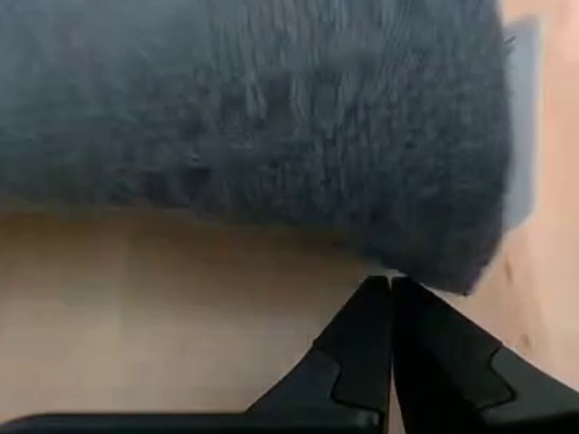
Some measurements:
In this image, the depth of the spot at pixel [362, 59] is roughly 8.5 cm.
Between the spot at pixel [186, 46] and the spot at pixel [561, 84], the nearer to the camera turns out to be the spot at pixel [186, 46].
The camera sees the spot at pixel [353, 274] at a depth of 11.5 cm.
Relative to the camera, the spot at pixel [5, 274] sits at a depth of 11.3 cm.
The depth gap between the spot at pixel [51, 433] and the farther spot at pixel [320, 85] is 5.0 cm.
